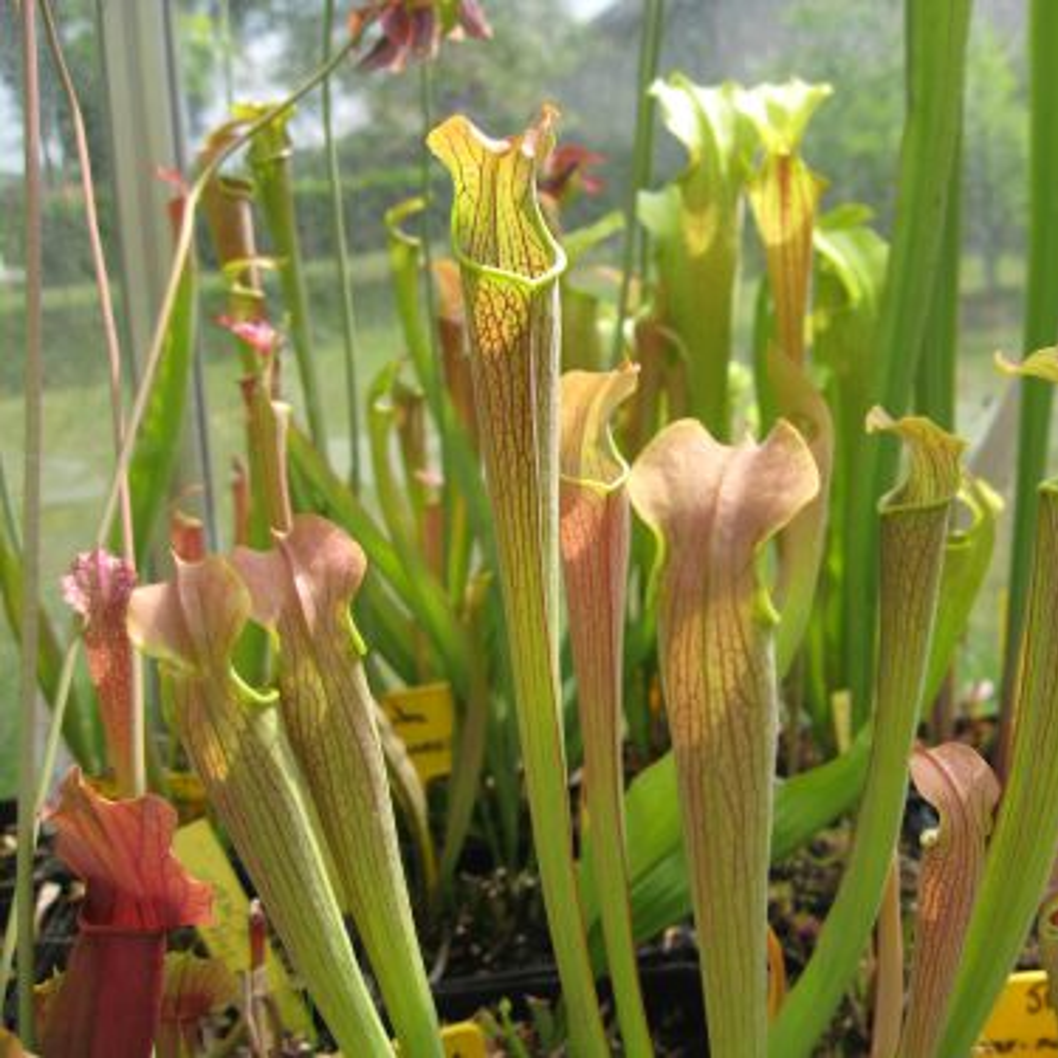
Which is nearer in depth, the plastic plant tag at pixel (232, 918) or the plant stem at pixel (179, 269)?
The plant stem.
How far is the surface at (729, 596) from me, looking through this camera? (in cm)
Roughly 58.4 cm.
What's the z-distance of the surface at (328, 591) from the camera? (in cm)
Roughly 62.2 cm.
